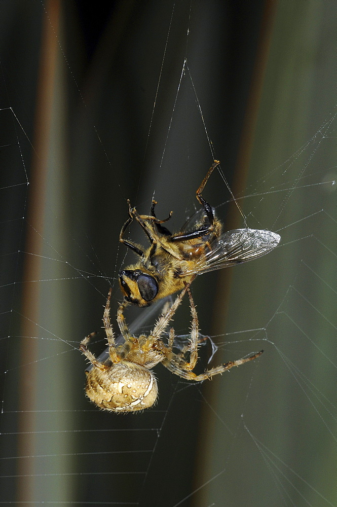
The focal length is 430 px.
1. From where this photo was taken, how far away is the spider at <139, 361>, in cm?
6.0 cm
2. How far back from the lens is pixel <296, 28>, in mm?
64 mm
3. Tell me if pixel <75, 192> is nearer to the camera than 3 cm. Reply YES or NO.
NO
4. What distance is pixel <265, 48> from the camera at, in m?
0.067 m
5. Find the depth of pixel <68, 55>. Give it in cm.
6.1 cm
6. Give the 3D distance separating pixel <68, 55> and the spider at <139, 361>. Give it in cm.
4.5 cm
